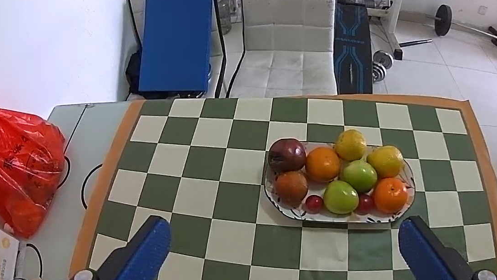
Quick check: is the dark red apple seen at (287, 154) narrow enough for fingers that open to 4 inches? Reply YES or NO. YES
To reach the dark red apple, which vertical direction in the picture must the dark red fruit seen at (315, 203) travel? Up
